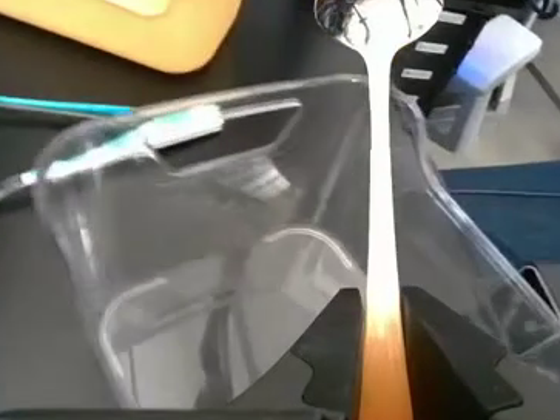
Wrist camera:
Prompt: I need to know: is the spot at pixel (x=537, y=269) over 10 centimetres from the camera? (Y/N)
Response: Y.

Prompt: So how far away from us is the spot at pixel (x=455, y=371) in this picture? (in cm)
Response: Roughly 6.6 centimetres.

Prompt: Quick check: how far is the spot at pixel (x=505, y=294) from the spot at pixel (x=529, y=379)? (in cm)
Response: Roughly 26.1 centimetres.

Prompt: Which is more close to camera, the spot at pixel (x=529, y=379) or the spot at pixel (x=505, y=294)?
Response: The spot at pixel (x=529, y=379).

Prompt: Of the two, the spot at pixel (x=3, y=215) and the spot at pixel (x=60, y=380), which is closest to the camera?
Response: The spot at pixel (x=60, y=380).

Prompt: Need depth of the spot at pixel (x=165, y=91) from the camera. (in cm)
Response: Roughly 35.9 centimetres.

